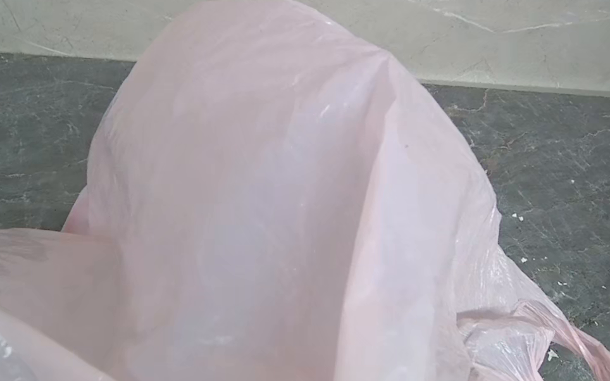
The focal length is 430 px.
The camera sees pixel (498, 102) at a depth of 22.8 inches.
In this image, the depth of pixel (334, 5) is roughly 20.6 inches.
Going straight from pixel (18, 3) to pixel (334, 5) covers 13.8 inches.
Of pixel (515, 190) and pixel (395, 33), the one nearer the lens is pixel (515, 190).
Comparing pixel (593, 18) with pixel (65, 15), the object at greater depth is pixel (593, 18).
